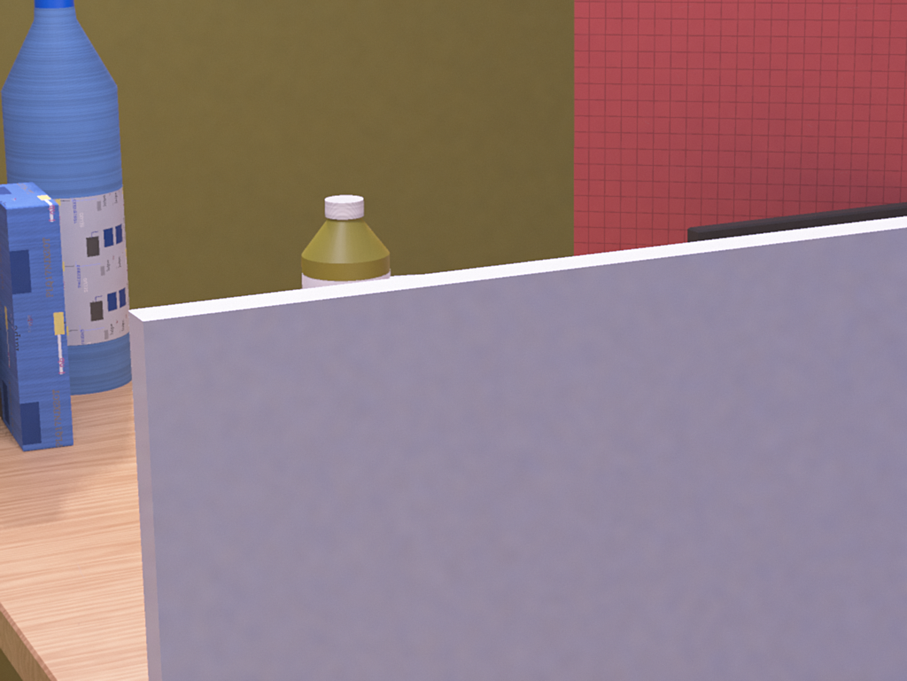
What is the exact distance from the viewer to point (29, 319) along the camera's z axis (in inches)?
58.13

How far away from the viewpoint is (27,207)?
1458 mm

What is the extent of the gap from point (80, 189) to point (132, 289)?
1.793ft

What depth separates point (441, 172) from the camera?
2.26m

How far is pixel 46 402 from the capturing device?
4.905 ft

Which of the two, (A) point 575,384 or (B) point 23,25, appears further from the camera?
(B) point 23,25

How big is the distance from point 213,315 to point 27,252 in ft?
2.10

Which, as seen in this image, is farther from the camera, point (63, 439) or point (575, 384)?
point (63, 439)

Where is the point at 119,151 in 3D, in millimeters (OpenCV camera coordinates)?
(-258, -146, 1628)

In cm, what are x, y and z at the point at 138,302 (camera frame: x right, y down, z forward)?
(-32.1, -3.8, 214.5)

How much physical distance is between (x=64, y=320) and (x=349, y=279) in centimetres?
24.1

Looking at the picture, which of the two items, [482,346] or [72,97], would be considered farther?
[72,97]

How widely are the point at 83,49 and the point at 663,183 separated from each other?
2809 mm

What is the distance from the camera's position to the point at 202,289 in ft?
7.13

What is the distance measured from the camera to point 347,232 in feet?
5.35

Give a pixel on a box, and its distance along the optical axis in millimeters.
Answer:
(33,321), 1478 millimeters

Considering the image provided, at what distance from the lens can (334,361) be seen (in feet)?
2.91

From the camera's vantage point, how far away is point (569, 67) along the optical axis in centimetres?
229.9
